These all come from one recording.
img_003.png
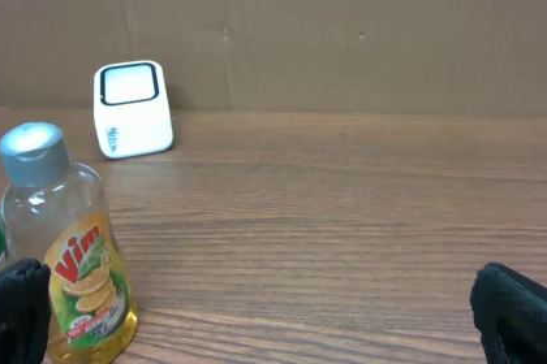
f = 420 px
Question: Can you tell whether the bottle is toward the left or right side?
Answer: left

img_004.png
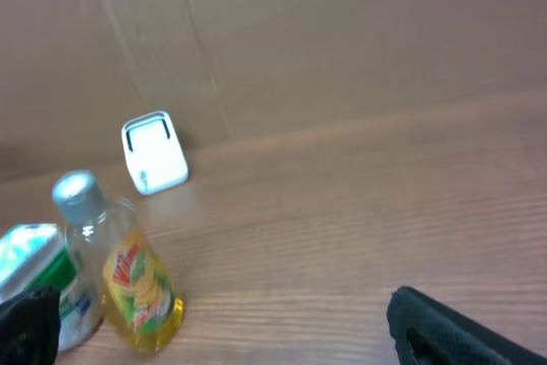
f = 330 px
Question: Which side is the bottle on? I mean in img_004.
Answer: left

